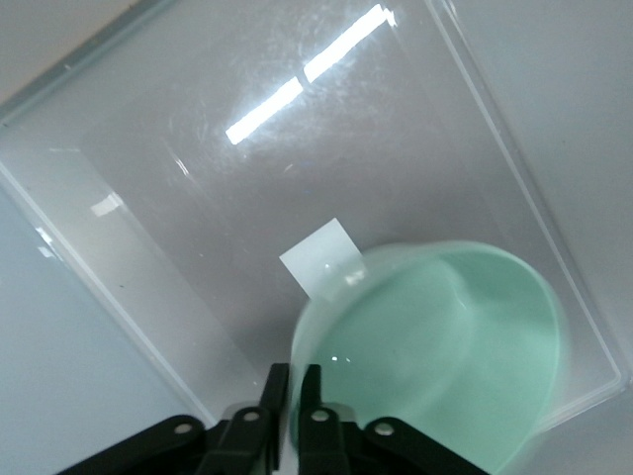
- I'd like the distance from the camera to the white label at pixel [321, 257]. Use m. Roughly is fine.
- around 0.20 m
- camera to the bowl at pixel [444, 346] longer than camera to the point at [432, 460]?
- yes
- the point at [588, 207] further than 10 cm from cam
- yes
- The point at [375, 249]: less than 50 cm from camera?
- yes
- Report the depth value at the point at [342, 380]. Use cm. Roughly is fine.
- around 21 cm
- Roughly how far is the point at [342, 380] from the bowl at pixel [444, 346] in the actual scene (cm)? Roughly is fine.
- around 6 cm
